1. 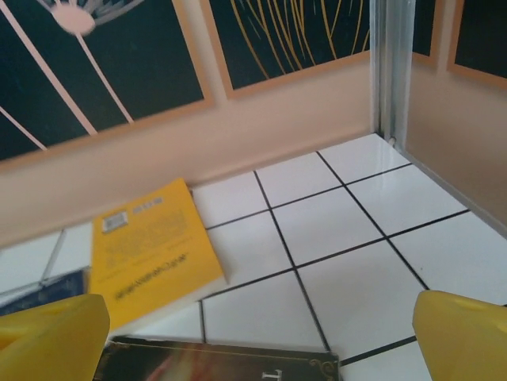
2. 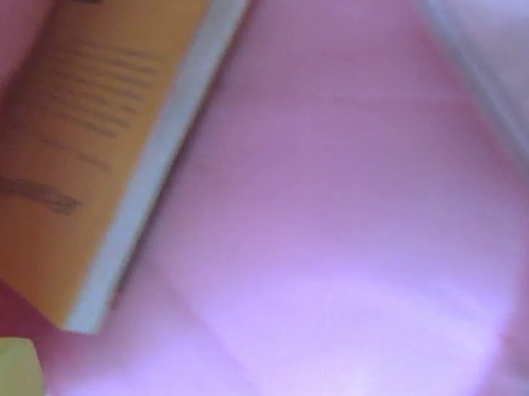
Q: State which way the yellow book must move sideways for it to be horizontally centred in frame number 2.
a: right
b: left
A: a
